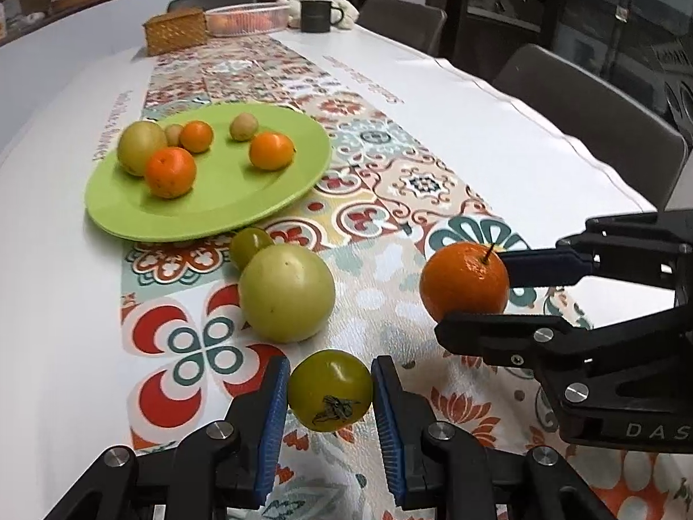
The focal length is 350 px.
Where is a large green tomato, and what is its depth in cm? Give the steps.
Position in the image: (287, 294)
Edge pixels: (287, 244), (287, 343)
Size in pixels = 343 - 244 = 99 px
True size: about 4.7 cm
Depth = focal length * true size / size in pixels = 350 * 4.7 / 99 = 16.6 cm
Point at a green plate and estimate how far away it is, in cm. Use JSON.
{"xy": [234, 194], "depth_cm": 25.5}
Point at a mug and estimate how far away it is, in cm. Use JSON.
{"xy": [316, 12], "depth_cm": 71.0}
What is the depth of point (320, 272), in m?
0.166
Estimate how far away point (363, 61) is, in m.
0.549
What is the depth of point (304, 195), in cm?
26.3
